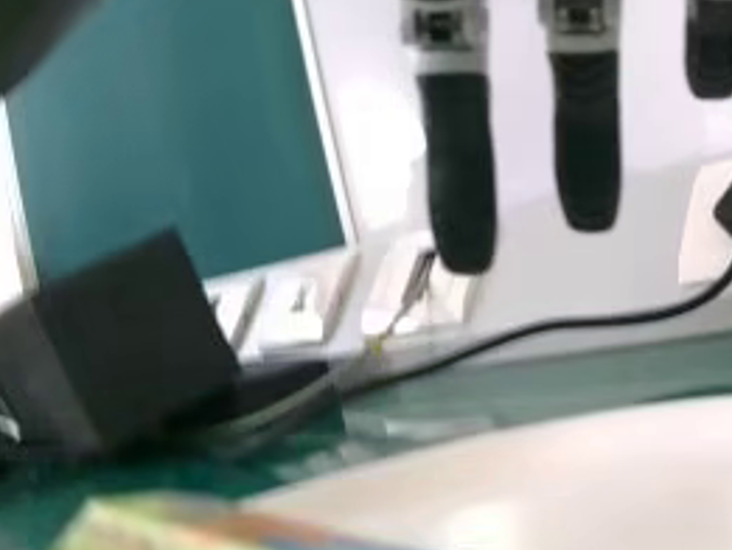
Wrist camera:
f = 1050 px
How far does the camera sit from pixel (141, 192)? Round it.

46 inches.

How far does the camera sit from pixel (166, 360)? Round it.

27 inches.

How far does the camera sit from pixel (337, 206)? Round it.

37 inches.

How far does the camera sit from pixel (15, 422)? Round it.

32 inches.

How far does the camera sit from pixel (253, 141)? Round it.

40 inches.

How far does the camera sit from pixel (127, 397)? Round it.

26 inches.

